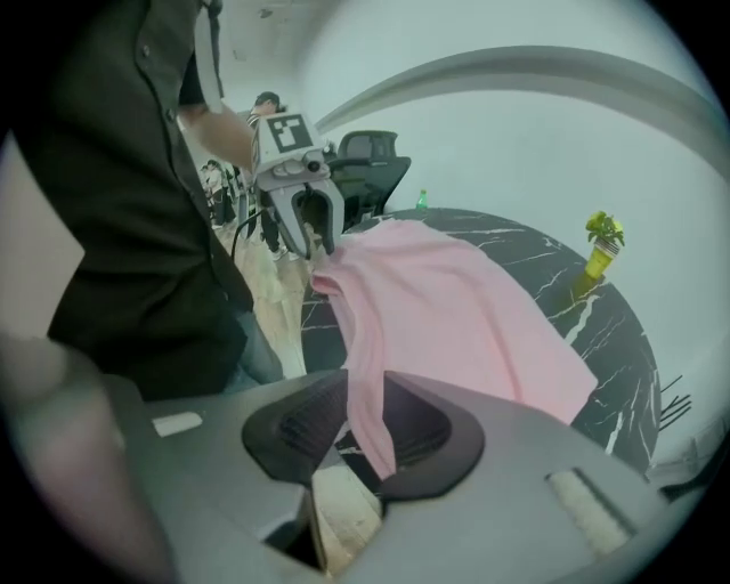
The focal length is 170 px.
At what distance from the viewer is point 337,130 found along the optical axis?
1751 millimetres

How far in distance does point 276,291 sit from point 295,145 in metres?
1.494

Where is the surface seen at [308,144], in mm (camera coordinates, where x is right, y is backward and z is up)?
(-79, -176, 184)

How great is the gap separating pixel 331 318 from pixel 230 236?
11.438 ft

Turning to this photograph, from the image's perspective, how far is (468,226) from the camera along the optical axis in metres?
0.441

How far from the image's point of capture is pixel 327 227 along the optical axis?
22.8cm

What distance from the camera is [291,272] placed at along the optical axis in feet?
5.360

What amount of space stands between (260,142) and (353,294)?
0.224 m

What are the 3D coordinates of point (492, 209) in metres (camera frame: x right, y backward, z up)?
(0.666, -0.773, 0.427)

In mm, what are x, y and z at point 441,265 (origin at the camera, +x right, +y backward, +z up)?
(107, -242, 33)

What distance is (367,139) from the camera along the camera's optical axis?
678 millimetres

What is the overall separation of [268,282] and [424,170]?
1.657m

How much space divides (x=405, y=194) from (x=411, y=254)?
4.212ft

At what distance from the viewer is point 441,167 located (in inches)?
36.35

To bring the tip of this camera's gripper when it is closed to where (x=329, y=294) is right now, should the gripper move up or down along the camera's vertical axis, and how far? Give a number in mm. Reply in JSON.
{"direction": "up", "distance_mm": 43}

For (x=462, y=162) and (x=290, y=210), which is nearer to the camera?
(x=290, y=210)

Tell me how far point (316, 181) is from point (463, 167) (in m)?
1.021

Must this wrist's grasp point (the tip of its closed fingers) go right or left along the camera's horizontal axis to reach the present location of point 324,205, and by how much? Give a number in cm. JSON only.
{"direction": "left", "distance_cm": 6.0}

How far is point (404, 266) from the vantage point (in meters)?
0.251

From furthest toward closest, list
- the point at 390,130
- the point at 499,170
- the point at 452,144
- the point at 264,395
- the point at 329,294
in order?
the point at 390,130, the point at 452,144, the point at 499,170, the point at 329,294, the point at 264,395

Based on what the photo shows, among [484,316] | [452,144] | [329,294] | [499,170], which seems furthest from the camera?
[452,144]

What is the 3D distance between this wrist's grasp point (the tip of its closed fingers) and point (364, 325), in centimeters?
7.6

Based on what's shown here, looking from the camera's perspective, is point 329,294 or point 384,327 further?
point 329,294

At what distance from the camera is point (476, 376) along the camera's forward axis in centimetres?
13.8

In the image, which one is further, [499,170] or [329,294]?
[499,170]

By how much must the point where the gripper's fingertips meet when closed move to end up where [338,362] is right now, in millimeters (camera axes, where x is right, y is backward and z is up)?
(-26, -60, -24)

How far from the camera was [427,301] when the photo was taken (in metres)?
0.203
